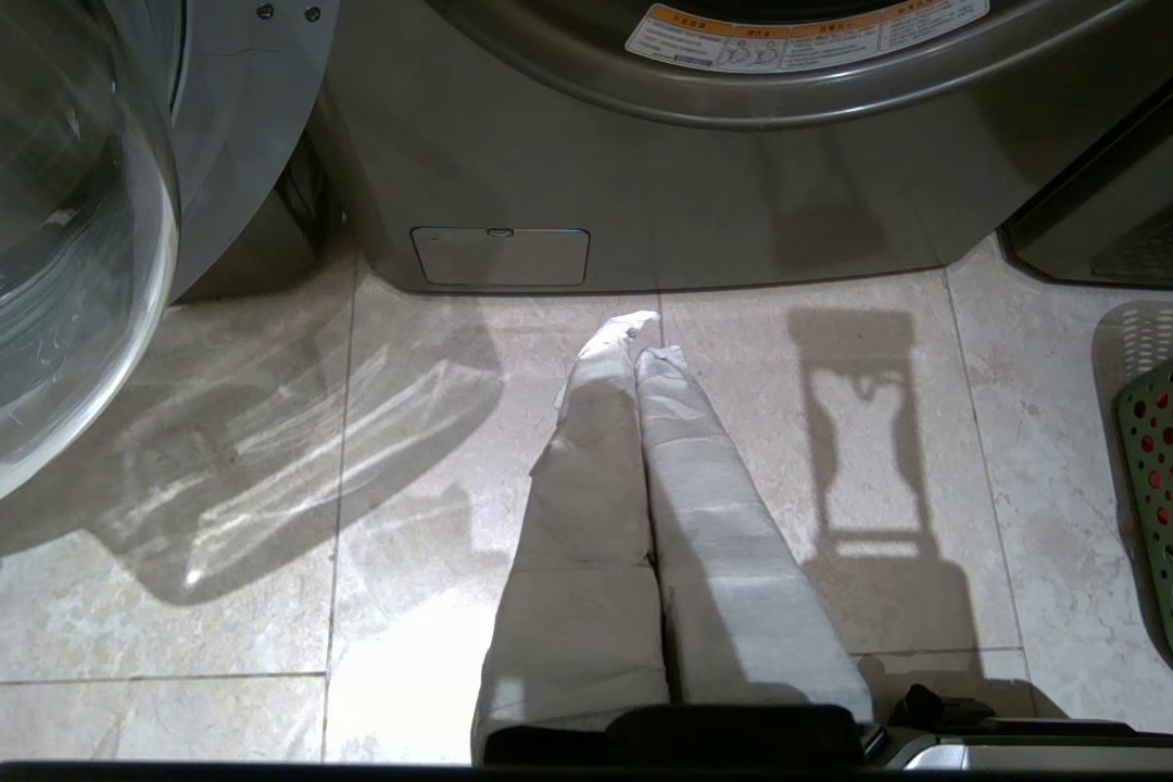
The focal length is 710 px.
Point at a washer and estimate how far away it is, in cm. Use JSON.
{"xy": [579, 148], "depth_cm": 52.9}
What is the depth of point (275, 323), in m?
0.747
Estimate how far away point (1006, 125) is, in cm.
54.4
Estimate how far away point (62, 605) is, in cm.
66.3
